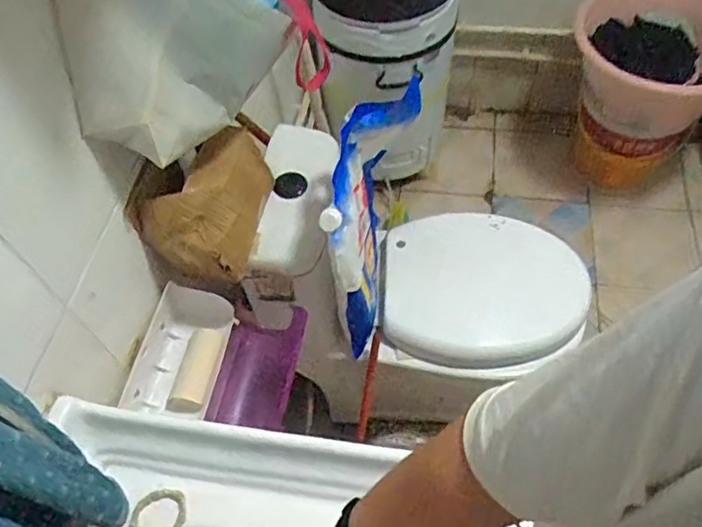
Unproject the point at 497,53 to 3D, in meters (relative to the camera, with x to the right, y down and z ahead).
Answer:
(0.407, -0.584, 1.641)

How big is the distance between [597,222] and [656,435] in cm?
149.8

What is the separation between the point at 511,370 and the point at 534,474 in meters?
0.797

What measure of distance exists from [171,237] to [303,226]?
10.06 inches

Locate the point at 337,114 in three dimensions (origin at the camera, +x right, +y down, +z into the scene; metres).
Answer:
(-0.031, -0.359, 1.424)

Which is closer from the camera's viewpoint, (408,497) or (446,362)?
(408,497)

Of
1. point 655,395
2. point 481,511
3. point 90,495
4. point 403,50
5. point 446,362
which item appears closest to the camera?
point 655,395

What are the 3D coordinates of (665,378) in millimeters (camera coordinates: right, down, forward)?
(142, 52, 267)

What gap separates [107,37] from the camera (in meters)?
0.629

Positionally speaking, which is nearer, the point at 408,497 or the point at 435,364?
the point at 408,497

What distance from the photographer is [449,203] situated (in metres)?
1.821

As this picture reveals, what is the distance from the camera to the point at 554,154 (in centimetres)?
159.0

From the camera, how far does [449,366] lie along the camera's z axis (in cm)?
111.6

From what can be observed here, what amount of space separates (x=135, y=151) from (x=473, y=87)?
4.181 ft

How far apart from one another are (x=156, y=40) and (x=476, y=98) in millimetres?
1302

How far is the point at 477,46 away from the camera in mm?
1645

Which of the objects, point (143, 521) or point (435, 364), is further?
point (435, 364)

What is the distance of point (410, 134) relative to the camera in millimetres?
1562

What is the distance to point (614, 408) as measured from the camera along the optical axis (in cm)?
29.7

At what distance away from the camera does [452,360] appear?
1110 mm

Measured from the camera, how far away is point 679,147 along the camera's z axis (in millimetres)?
1479

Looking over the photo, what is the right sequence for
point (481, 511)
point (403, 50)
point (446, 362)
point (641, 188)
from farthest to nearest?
point (641, 188), point (403, 50), point (446, 362), point (481, 511)

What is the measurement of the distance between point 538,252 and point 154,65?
0.915 meters
